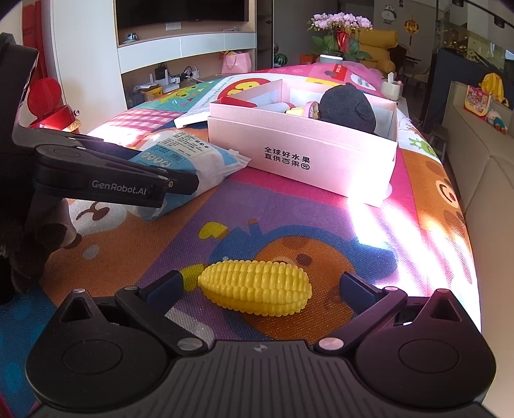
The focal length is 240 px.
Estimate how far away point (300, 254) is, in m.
0.173
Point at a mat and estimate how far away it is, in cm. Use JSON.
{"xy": [417, 257], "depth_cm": 16.5}
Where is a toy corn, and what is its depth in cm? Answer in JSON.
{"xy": [257, 286], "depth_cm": 12.1}
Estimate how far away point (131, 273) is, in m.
0.157
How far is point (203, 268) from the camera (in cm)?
16.3
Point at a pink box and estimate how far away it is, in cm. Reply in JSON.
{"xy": [321, 160], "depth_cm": 21.1}
